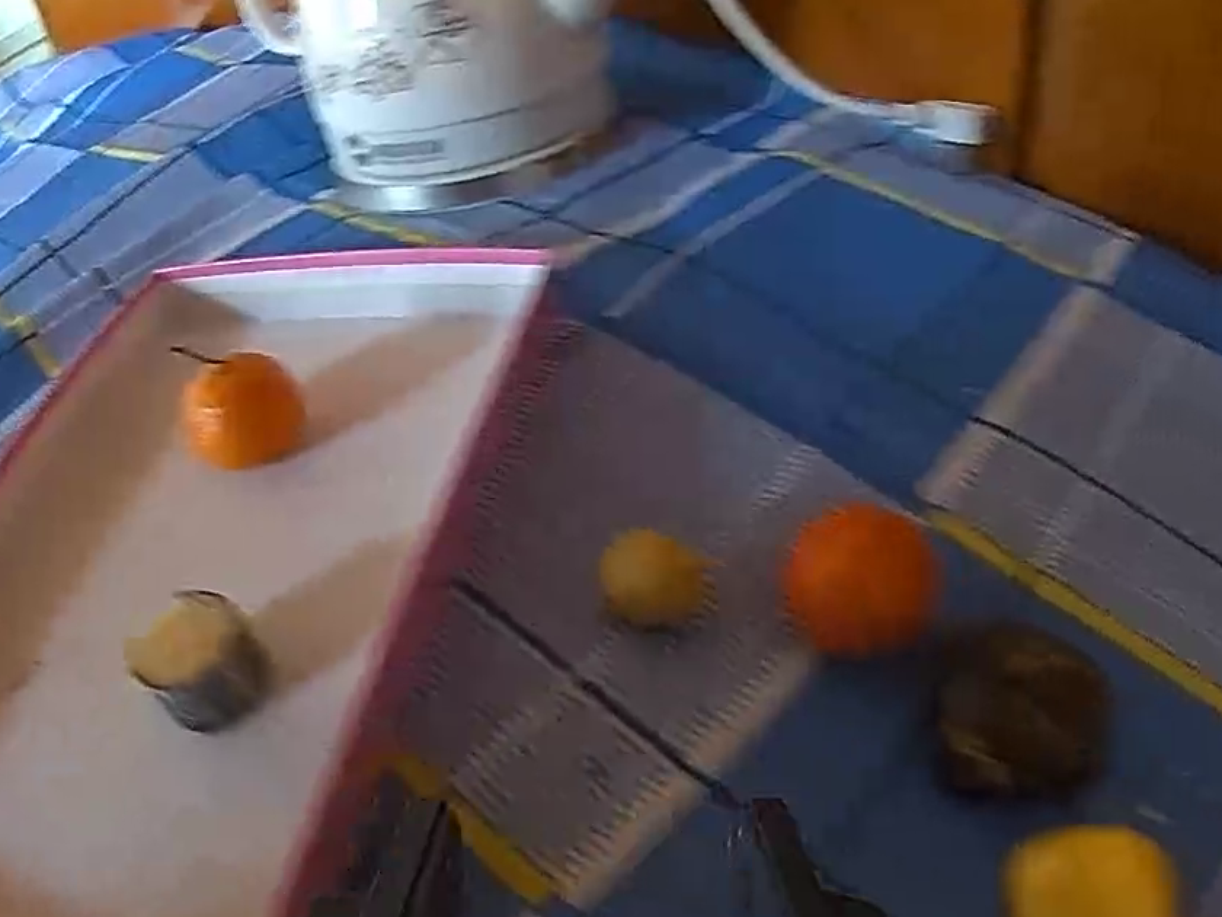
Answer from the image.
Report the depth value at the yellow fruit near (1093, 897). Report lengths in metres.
0.163 m
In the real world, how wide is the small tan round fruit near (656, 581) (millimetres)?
28 mm
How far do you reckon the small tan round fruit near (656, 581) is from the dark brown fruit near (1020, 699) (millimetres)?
96 mm
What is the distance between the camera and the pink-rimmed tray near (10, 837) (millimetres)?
216 mm
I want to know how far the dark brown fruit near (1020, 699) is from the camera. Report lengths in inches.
7.6 in
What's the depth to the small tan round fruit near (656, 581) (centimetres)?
22.8 cm
